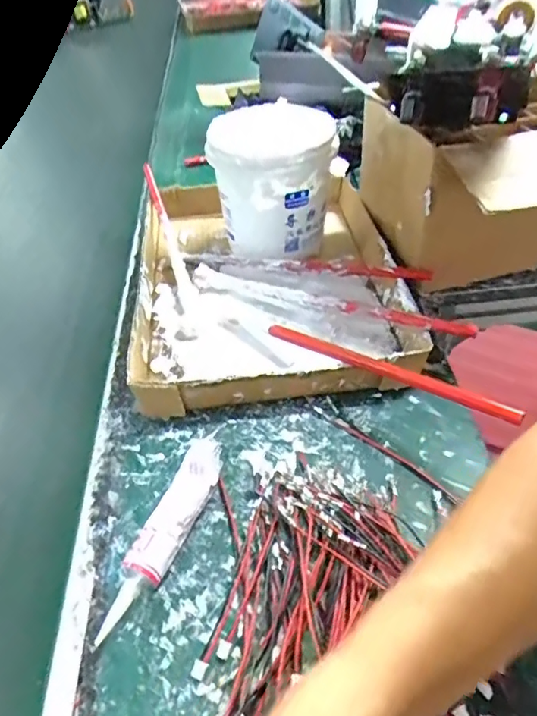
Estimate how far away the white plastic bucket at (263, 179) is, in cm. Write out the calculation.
Endpoints: (281, 99), (281, 259)
Physical span ≈ 16.4 cm
Apparent span = 259 - 99 = 160 px
Focal length ≈ 530 px
Depth = focal length * physical span / apparent span = 530 * 16.4 / 160 = 54.3 cm
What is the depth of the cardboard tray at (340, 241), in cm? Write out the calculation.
Endpoints: (128, 346), (431, 346)
Physical span ≈ 30.4 cm
Apparent span = 431 - 128 = 303 px
Depth = focal length * physical span / apparent span = 530 * 30.4 / 303 = 53.2 cm
